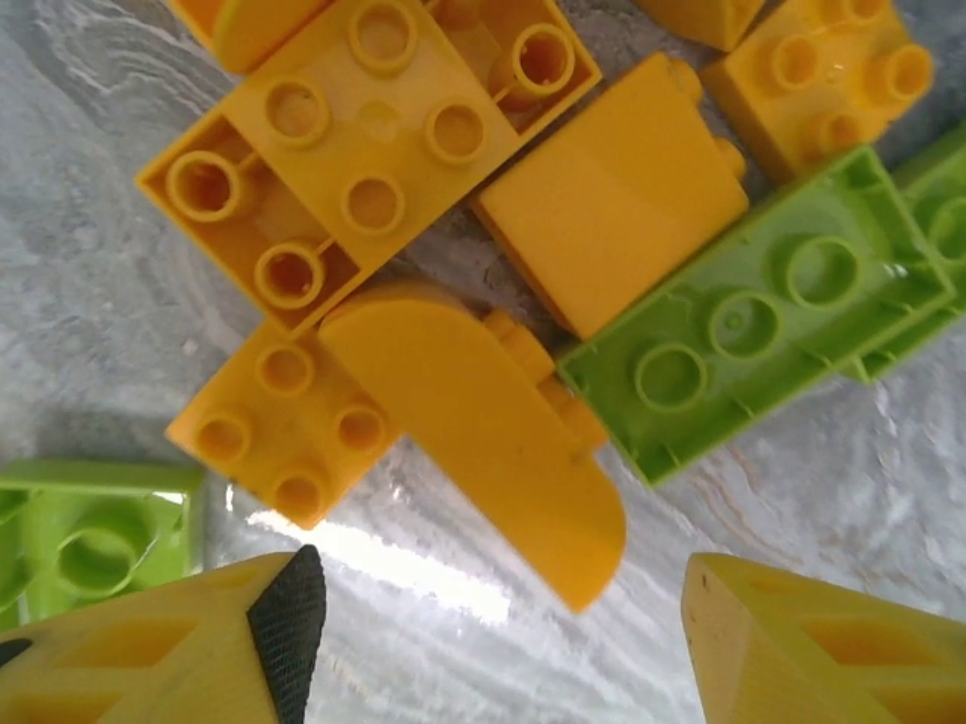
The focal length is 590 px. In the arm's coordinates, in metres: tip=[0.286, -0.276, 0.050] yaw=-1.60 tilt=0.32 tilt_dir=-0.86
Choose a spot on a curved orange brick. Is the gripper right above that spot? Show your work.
Curved orange brick: at (483, 430)
Spot straight below the gripper: (461, 494)
Error right in the image ≈ -0.002 m
Error up in the image ≈ 0.026 m
Image right, in the arm's axes = (cos(yaw), sin(yaw)) = (cos(-1.60), sin(-1.60)) = (-0.029, -1.000)
Image up, in the arm's axes = (-sin(yaw), cos(yaw)) = (1.000, -0.029)
Move = error right · image right + error up · image up = -0.002 · (-0.029, -1.000) + 0.026 · (1.000, -0.029) = (0.026, 0.001) m
New position = tip + move = (0.286, -0.276) + (0.026, 0.001) = (0.312, -0.275) m
Length of the move = √(0.026² + 0.001²) = 0.026 m
Lined up (within 0.02 m)? 0.026 ≥ 0.02, so no
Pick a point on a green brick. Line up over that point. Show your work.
Green brick: at (755, 317)
Spot straight below the gripper: (461, 494)
Error right in the image ≈ 0.052 m
Error up in the image ≈ 0.039 m
Image right, in the arm's axes = (cos(yaw), sin(yaw)) = (cos(-1.60), sin(-1.60)) = (-0.029, -1.000)
Image up, in the arm's axes = (-sin(yaw), cos(yaw)) = (1.000, -0.029)
Move = error right · image right + error up · image up = 0.052 · (-0.029, -1.000) + 0.039 · (1.000, -0.029) = (0.037, -0.053) m
New position = tip + move = (0.286, -0.276) + (0.037, -0.053) = (0.323, -0.329) m
Length of the move = √(0.037² + (-0.053)²) = 0.065 m
Lined up before moving (within 0.02 m)? 0.065 ≥ 0.02, so no
